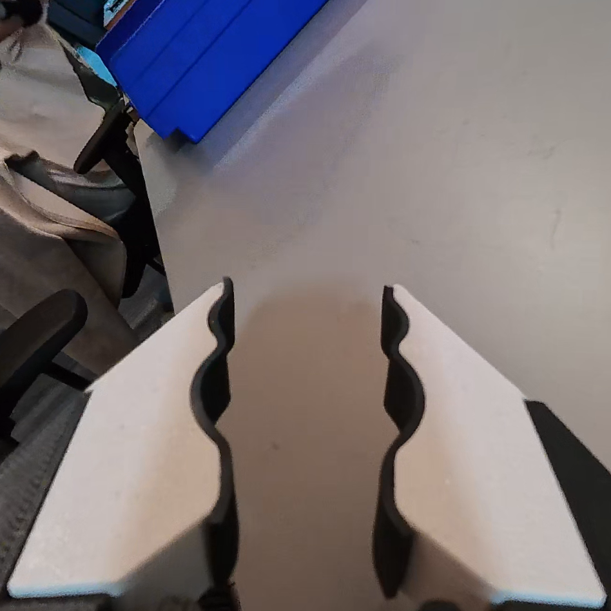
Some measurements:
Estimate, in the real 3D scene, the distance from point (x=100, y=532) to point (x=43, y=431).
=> 2.4cm
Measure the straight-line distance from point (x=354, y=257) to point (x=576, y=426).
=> 13.8cm
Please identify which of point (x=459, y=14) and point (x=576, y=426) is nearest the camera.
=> point (x=576, y=426)
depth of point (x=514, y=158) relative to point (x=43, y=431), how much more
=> 14.5cm
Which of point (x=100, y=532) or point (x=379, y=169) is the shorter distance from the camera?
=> point (x=100, y=532)
